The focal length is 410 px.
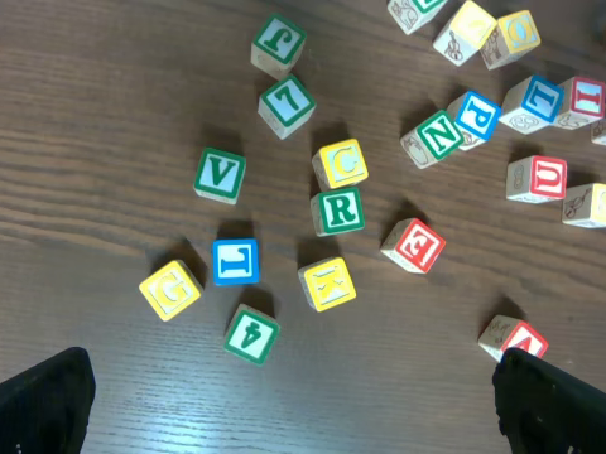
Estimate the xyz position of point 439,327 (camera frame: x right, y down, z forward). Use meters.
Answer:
(0.108, 0.079, 0.328)

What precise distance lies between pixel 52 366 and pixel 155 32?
294 millimetres

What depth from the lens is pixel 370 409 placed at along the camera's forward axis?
314 mm

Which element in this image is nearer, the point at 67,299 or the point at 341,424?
the point at 67,299

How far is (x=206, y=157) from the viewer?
0.278 metres

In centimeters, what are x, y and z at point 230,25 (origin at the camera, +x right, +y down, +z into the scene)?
(-5.7, -15.8, 31.8)

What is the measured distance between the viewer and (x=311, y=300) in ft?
0.958

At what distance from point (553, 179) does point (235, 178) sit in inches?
9.50

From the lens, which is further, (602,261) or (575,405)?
(602,261)

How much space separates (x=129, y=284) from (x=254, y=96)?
169 millimetres

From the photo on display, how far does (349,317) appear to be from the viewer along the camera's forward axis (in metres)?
0.317

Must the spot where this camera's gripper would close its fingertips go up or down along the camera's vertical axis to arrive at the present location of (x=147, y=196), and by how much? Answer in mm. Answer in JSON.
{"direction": "up", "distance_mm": 57}

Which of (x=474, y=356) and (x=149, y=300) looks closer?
(x=149, y=300)

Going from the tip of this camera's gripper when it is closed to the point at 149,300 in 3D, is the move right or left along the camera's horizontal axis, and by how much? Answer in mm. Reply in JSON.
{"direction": "left", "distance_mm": 97}

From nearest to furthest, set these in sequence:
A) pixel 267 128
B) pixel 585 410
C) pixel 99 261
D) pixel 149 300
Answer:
pixel 585 410 → pixel 149 300 → pixel 99 261 → pixel 267 128

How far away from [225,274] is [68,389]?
0.187 metres

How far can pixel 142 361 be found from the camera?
29.0 centimetres

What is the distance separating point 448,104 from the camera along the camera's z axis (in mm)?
342

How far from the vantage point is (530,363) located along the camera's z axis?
8.3 cm

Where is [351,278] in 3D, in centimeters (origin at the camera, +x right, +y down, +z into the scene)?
(3.7, 3.9, 31.9)

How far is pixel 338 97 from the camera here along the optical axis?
1.075 ft

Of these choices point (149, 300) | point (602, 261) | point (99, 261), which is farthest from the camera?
point (602, 261)

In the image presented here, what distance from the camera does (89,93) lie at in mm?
297

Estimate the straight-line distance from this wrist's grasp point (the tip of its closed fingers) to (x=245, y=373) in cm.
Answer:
22.2

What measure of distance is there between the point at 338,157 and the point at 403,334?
0.482 feet

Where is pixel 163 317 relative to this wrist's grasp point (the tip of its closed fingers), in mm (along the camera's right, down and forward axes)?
(-88, 26, 171)

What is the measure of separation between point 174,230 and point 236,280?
6.5cm
